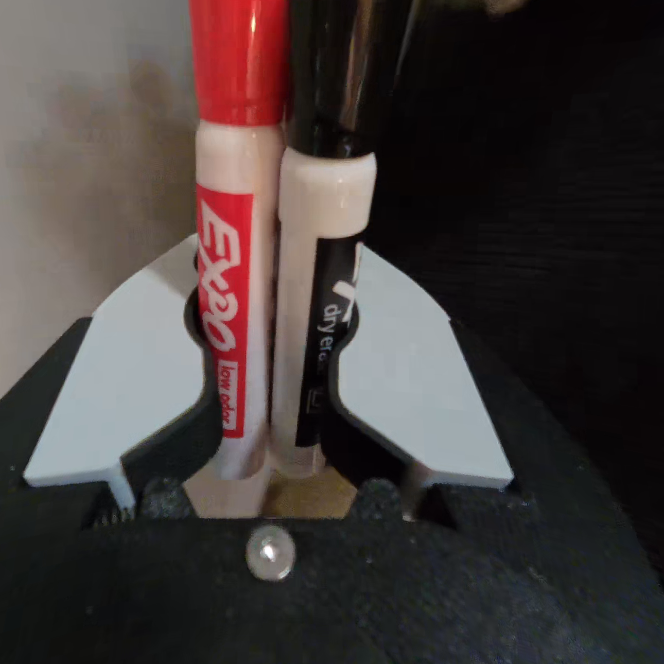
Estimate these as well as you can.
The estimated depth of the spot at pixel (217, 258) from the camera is 7.7 centimeters.
